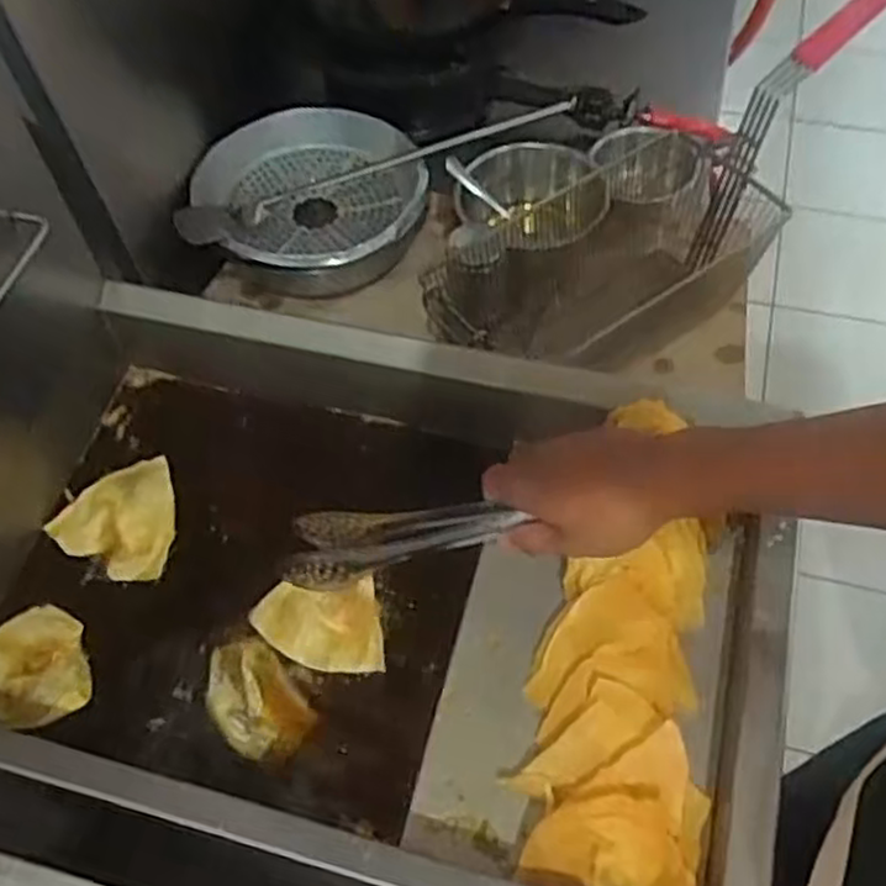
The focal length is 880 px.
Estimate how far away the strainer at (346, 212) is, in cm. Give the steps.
Endpoints: (174, 215), (425, 215)
Actual size ≈ 29.5 cm
Size in the image = 425 − 174 = 251 px
Distance from the camera = focal length × actual size ÷ size in the image = 880 × 29.5 ÷ 251 = 103.4 cm
